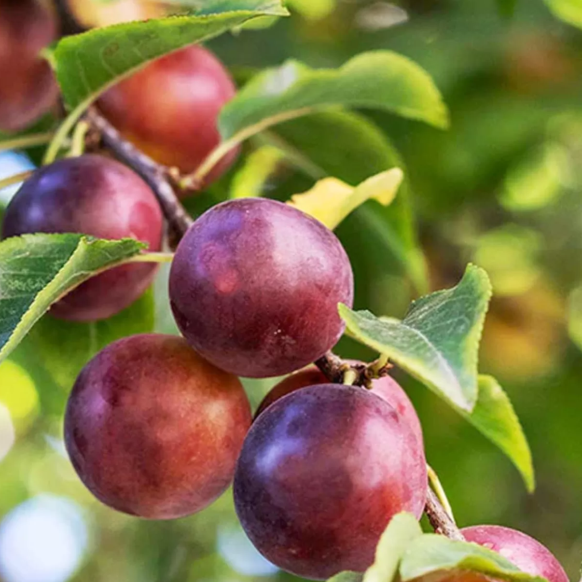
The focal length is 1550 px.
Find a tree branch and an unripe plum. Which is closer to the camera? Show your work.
Tree branch: pixel (144, 171), depth ~ 38.5 cm
Unripe plum: pixel (156, 427), depth ~ 32.3 cm
Comparison: 32.3 < 38.5
Answer: unripe plum
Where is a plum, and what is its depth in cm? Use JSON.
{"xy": [326, 478], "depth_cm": 28.3}
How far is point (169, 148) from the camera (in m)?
0.423
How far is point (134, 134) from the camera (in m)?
0.420
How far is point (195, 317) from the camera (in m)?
0.308
